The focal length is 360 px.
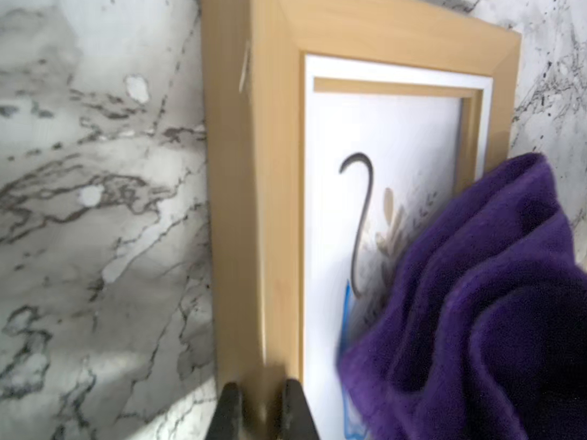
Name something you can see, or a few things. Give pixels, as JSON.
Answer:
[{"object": "purple cloth", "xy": [506, 340]}]

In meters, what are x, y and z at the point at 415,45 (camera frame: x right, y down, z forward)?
(0.037, -0.051, 0.115)

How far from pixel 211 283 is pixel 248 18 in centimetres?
6.0

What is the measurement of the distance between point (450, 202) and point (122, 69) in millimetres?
141

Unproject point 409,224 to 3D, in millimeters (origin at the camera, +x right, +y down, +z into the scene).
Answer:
(44, 1, 150)

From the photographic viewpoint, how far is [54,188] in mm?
64

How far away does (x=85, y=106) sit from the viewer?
65 millimetres

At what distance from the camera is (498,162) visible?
0.181 metres

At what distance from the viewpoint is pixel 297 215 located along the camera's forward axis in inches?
3.55

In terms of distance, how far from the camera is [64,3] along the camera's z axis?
0.058m

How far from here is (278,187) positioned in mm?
82

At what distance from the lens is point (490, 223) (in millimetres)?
160

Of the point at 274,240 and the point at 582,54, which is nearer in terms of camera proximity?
the point at 274,240

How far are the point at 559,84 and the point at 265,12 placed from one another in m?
0.265

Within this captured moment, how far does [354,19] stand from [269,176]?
4.6 centimetres

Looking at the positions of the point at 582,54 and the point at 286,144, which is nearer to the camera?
the point at 286,144

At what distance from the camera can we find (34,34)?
0.185 feet

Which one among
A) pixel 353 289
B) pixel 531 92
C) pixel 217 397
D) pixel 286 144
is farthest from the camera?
pixel 531 92
